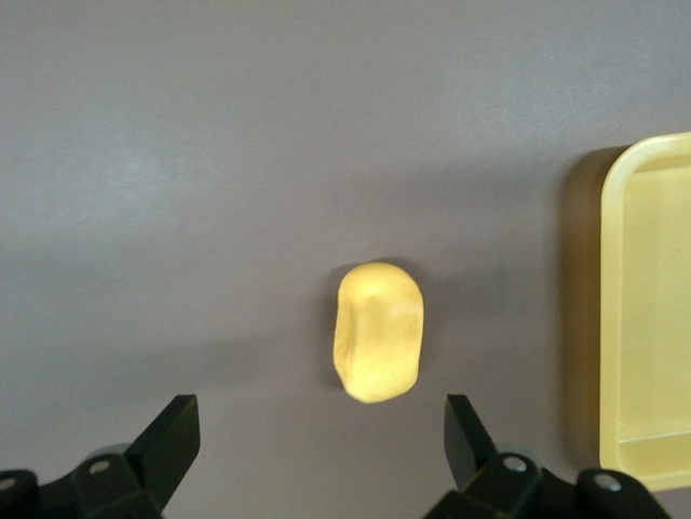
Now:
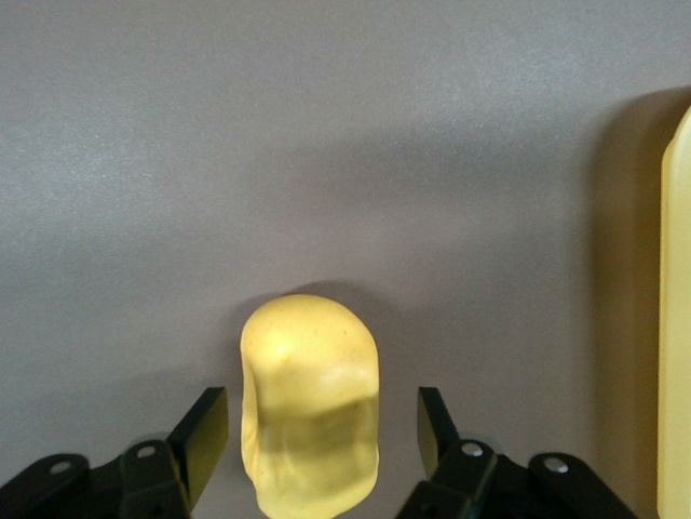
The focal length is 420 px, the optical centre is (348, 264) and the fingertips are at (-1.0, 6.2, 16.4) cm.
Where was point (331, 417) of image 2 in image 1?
[395, 332]
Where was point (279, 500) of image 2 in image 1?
[362, 379]
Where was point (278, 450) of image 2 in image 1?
[364, 348]
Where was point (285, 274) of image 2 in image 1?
[365, 251]
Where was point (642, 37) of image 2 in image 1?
[594, 115]
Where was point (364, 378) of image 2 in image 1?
[415, 311]
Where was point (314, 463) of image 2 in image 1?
[387, 360]
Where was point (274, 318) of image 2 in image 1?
[365, 273]
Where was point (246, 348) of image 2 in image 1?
[346, 291]
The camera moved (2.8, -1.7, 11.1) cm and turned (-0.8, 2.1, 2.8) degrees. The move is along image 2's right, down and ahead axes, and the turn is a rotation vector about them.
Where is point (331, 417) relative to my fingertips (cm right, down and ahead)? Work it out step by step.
In image 1: (395, 332)
Lens distortion: small
Without the rotation = (395, 332) rotated by (0.8, -2.1, -2.8) degrees = (382, 324)
Disparity in y = 324 - 417 = -93 px
Pixels from centre = 324 - 264 = 60 px
Depth = (focal length * move down - pixels from centre * move ahead) / disparity = (420 * (-1.7) - 60 * 11.1) / (-93) = (-714 - 666) / (-93) = -1380 / (-93) = 14.8 cm
Right of the camera = (x - centre x) * depth / focal length = (331 - 348) * 14.8 / 420 = -0.6 cm
Down from the camera = (y - centre y) * depth / focal length = (417 - 264) * 14.8 / 420 = 5.4 cm
Offset = (right, down, depth) - fingertips = (-0.6, 5.4, 14.8) - (-1.0, 6.2, 16.4) = (0.4, -0.8, -1.6) cm
Between the fingers? yes
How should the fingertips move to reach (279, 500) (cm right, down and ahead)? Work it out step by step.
In image 1: (362, 379)
Lens distortion: small
Without the rotation = (362, 379) rotated by (0.8, -2.1, -2.8) degrees = (352, 372)
Disparity in y = 372 - 500 = -128 px
Pixels from centre = 372 - 264 = 108 px
Depth = (focal length * move down - pixels from centre * move ahead) / disparity = (420 * (-1.7) - 108 * 11.1) / (-128) = (-714 - 1198.8) / (-128) = -1912.8 / (-128) = 14.9 cm
Right of the camera = (x - centre x) * depth / focal length = (279 - 348) * 14.9 / 420 = -2.4 cm
Down from the camera = (y - centre y) * depth / focal length = (500 - 264) * 14.9 / 420 = 8.4 cm
Offset = (right, down, depth) - fingertips = (-2.4, 8.4, 14.9) - (-1.0, 6.2, 16.4) = (-1.4, 2.2, -1.5) cm
Between the fingers? no
